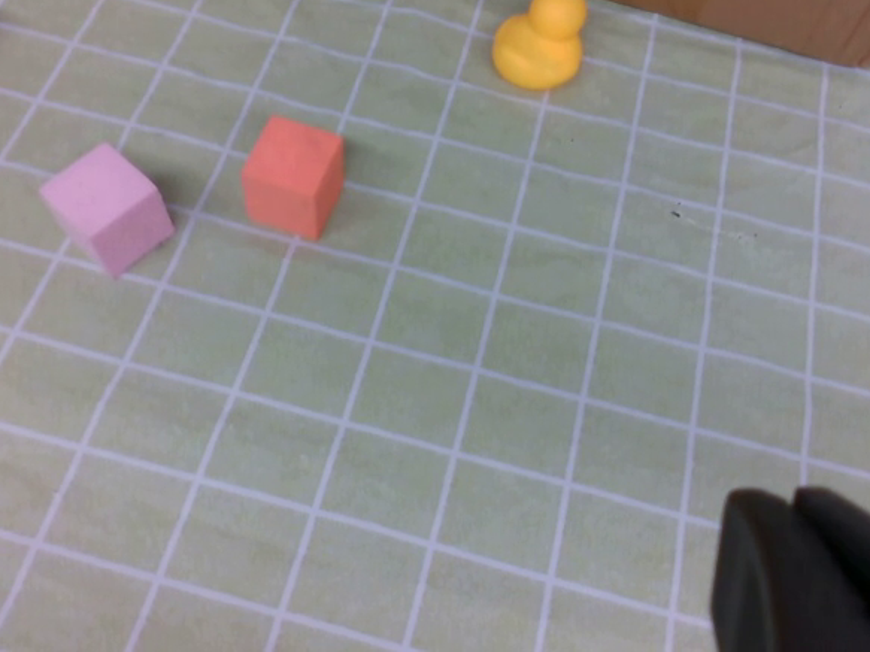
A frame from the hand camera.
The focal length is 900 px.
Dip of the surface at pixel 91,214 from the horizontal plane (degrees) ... 6
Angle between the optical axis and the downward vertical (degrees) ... 29
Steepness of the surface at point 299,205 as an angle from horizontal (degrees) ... 90
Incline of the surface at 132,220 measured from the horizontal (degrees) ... 87
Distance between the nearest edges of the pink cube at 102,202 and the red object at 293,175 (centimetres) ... 3
